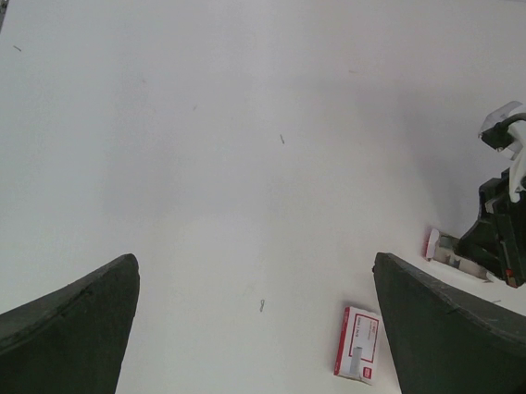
Operator: In the real world, how wide is the box? Answer in m.
Robot: 0.038
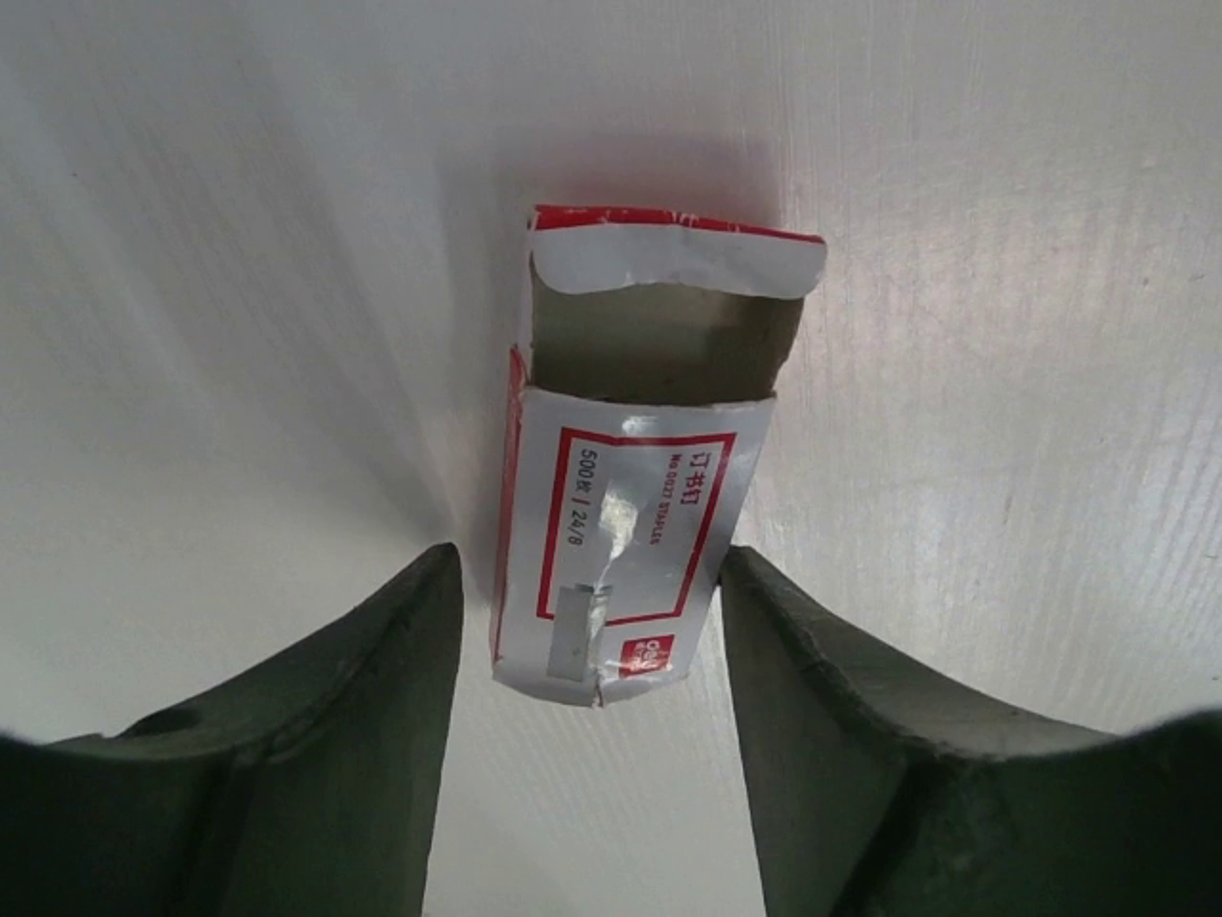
Operator: In the real world, how wide is the small white box? Answer in m.
Robot: 0.039
